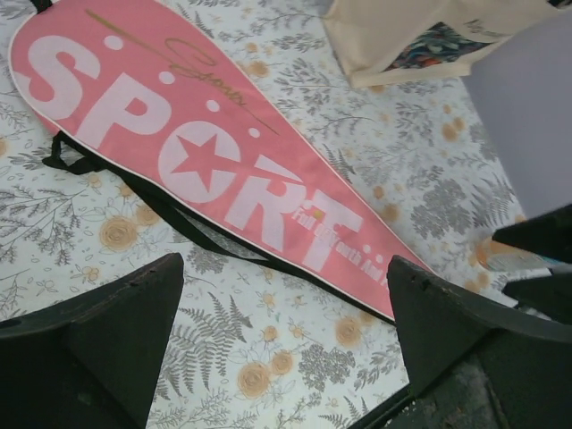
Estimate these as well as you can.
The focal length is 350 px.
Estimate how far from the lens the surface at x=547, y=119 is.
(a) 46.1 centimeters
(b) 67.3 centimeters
(b)
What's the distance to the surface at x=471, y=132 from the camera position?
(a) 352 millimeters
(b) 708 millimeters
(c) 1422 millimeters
(b)
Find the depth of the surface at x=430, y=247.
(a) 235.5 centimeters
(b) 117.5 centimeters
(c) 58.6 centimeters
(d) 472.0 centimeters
(c)
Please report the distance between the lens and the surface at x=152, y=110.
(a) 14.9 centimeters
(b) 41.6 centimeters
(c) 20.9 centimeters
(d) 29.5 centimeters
(b)
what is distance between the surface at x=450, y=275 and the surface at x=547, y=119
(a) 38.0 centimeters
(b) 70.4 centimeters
(a)
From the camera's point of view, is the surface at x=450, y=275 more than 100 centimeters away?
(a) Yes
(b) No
(b)
